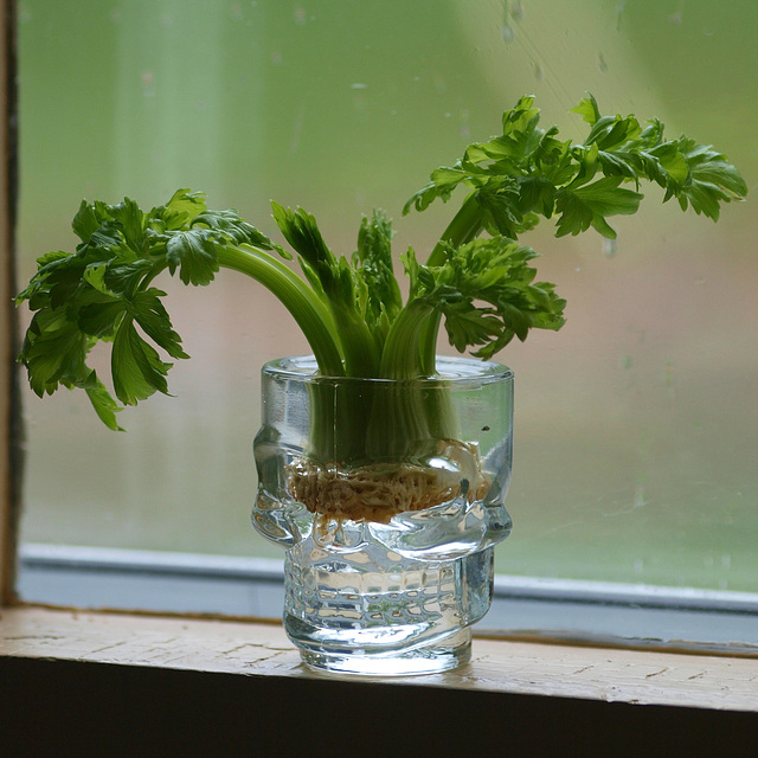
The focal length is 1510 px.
length the leafy foliage seen at column 360, row 280 please
1) 215 mm
2) 154 mm
3) 110 mm
=> 1
length the glass rim seen at column 445, row 378 please
1) 80 mm
2) 346 mm
3) 167 mm
4) 39 mm
=> 1
length the brown root mass seen at column 386, row 486 please
1) 115 mm
2) 58 mm
3) 227 mm
=> 2
Any idea how wide the clear glass tumbler seen at column 385, row 508 is?
1) 22 mm
2) 78 mm
3) 145 mm
4) 42 mm
=> 2
Tell me the distance from the viewpoint to the leafy foliage seen at column 360, row 280.
1) 467 mm
2) 142 mm
3) 849 mm
4) 257 mm
=> 1
